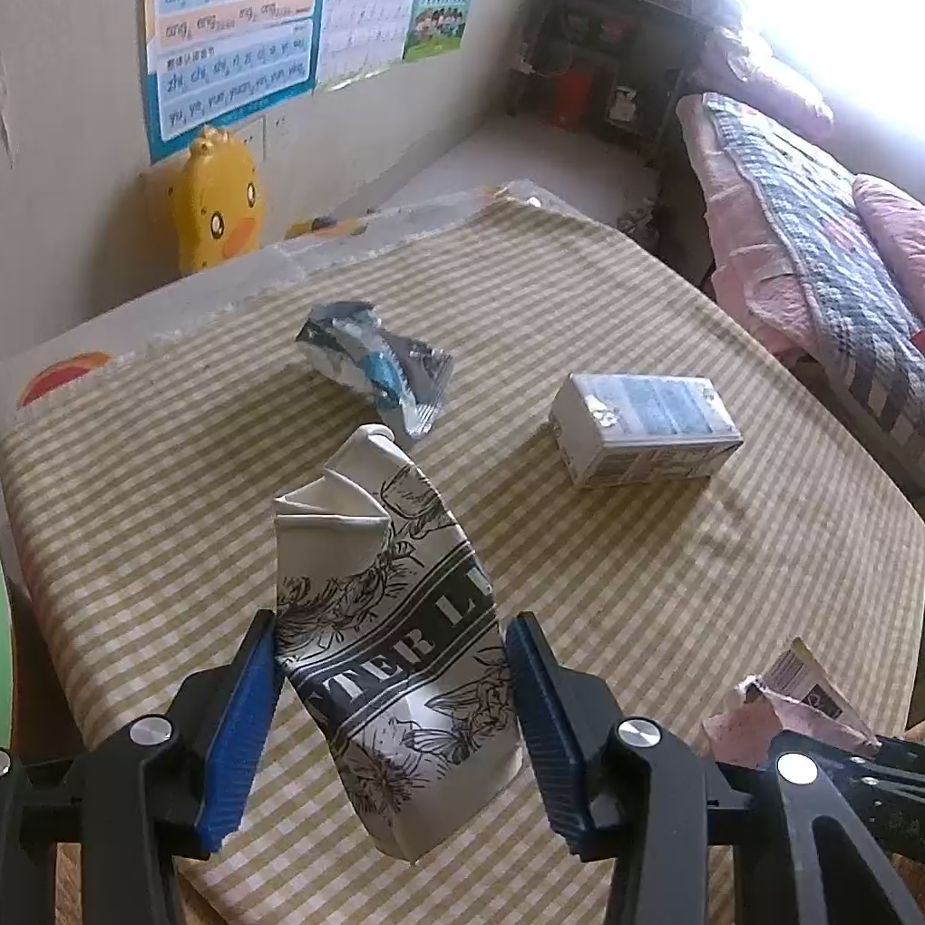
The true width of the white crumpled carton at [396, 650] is 2 inches.
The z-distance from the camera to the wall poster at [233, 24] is 21 inches.
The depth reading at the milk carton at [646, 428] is 11 inches.
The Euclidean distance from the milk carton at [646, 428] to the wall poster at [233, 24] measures 28 inches.
